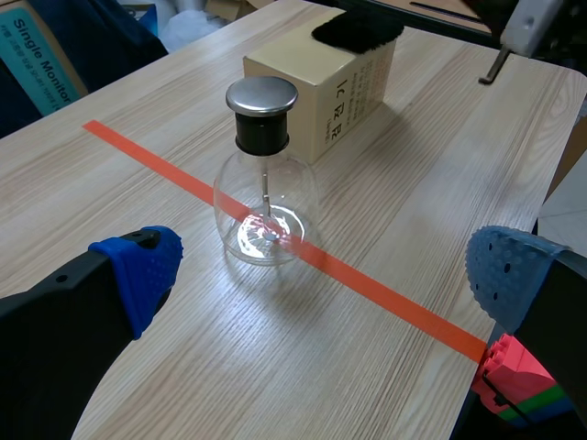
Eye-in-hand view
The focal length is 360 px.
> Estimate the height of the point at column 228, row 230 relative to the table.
~0.044 m.
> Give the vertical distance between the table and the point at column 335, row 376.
~0.000 m.
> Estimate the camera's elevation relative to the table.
~0.286 m.
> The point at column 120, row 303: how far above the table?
~0.205 m.
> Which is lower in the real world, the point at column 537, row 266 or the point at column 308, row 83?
The point at column 308, row 83.
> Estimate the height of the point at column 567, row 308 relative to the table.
~0.215 m.
